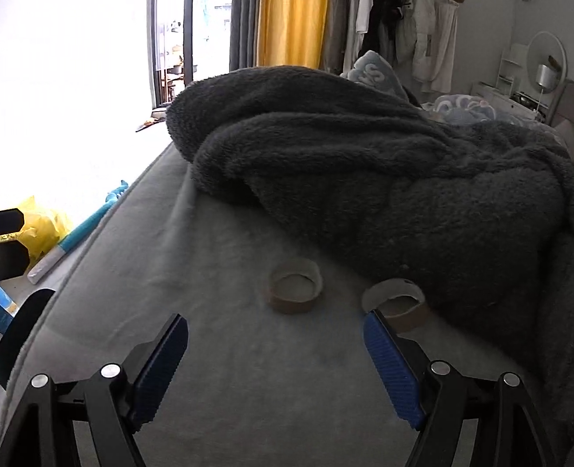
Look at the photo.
Query: distance camera the spot at pixel (478, 368)
Roughly is fine.
Result: Around 7 inches.
Query: Quick one: depth of the spot at pixel (293, 19)? Roughly is fine.
Result: Around 55 inches.
Query: distance from the spot at pixel (336, 16) to the spot at pixel (292, 423)? Roughly is fine.
Result: Around 74 inches.
Query: How far away from the viewer does the spot at pixel (286, 6) sit? Roughly is fine.
Result: Around 51 inches.
Query: need distance the spot at pixel (346, 434) to the spot at pixel (398, 101)
Roughly is fine.
Result: Around 14 inches.
Query: Is the spot at pixel (346, 434) more in the foreground than the spot at pixel (336, 16)?
Result: Yes.
Query: Find the distance between the spot at pixel (292, 423) and the camera. Roughly is fine.
Result: Around 6 inches.
Query: What's the depth of the spot at pixel (398, 101) in this frame? Roughly is fine.
Result: Around 12 inches.
